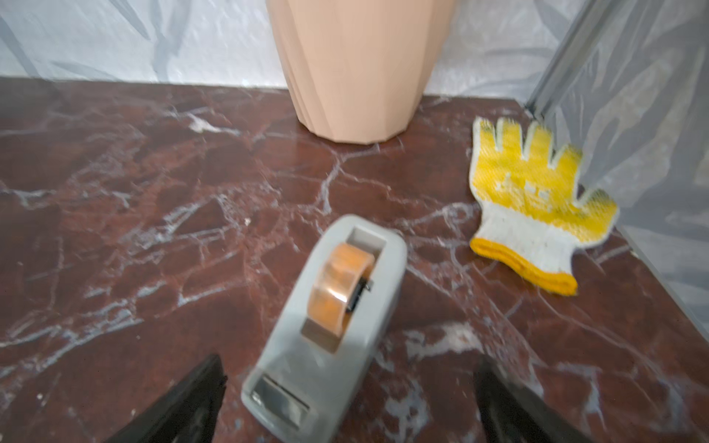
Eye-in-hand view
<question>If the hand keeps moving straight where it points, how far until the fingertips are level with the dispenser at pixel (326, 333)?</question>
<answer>3.2 cm</answer>
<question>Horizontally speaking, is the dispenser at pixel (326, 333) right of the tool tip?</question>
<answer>no</answer>
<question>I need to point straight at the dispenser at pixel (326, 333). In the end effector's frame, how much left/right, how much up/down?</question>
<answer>left by 1.2 cm and down by 2.1 cm</answer>
